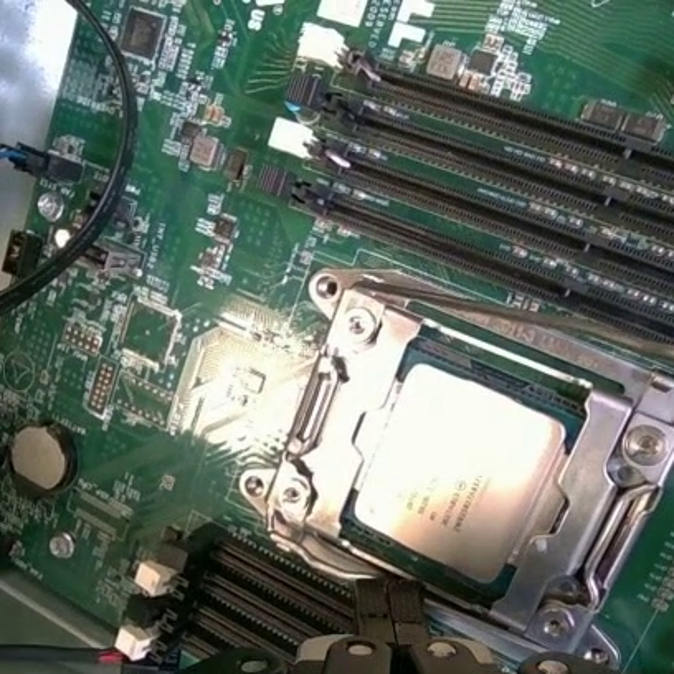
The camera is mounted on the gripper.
Input: How wide is the cpu near (453, 468), so I know how far to open the claw in inches? Answer in a sentence.
Output: I'd put it at 1.5 inches.
Input: Give the 3D distance separating the motherboard near (164, 248) and the cpu near (453, 468). I need it in inches. Tell me briefly.
Output: About 3.8 inches.
Input: Of the motherboard near (164, 248) and the cpu near (453, 468), which is a longer way from the camera? Answer in a sentence.
Output: The motherboard sits farther back.
